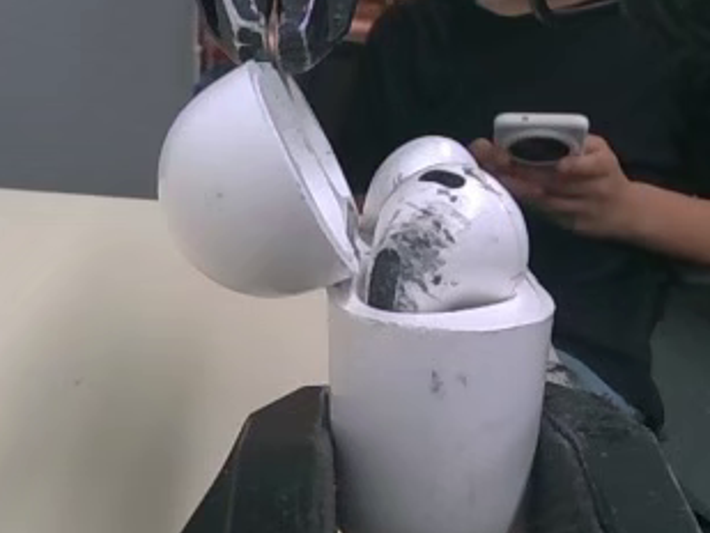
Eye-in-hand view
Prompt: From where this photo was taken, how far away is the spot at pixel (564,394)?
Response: From the viewpoint of this photo, the spot at pixel (564,394) is 84 mm away.

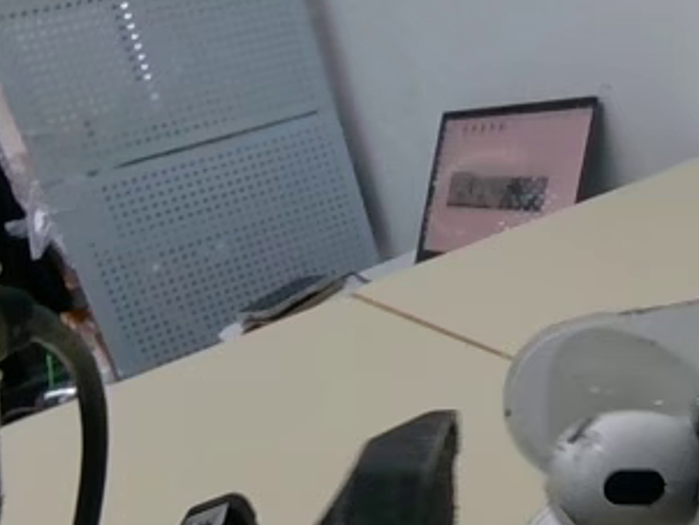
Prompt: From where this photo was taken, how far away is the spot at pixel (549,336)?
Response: From the viewpoint of this photo, the spot at pixel (549,336) is 104 mm away.

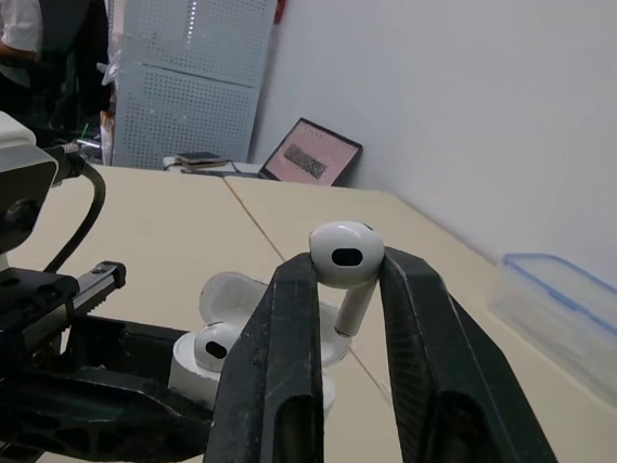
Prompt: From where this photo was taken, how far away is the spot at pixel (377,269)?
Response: From the viewpoint of this photo, the spot at pixel (377,269) is 98 mm away.

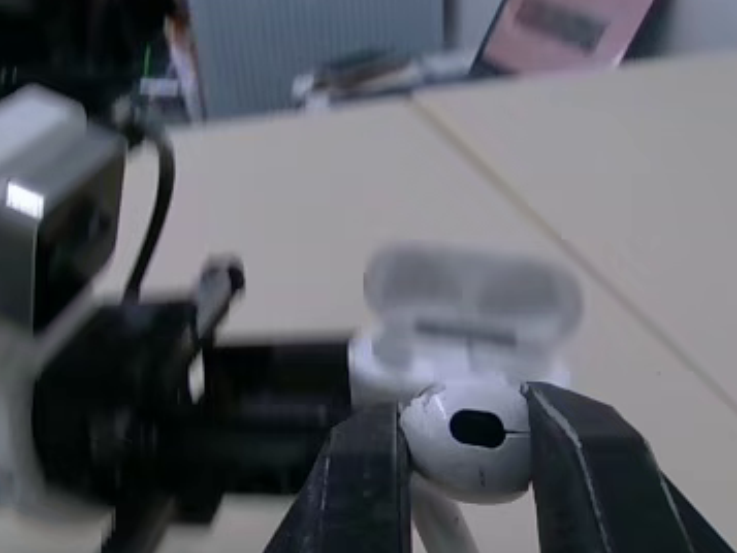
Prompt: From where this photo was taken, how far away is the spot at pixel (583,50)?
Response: From the viewpoint of this photo, the spot at pixel (583,50) is 1037 mm away.

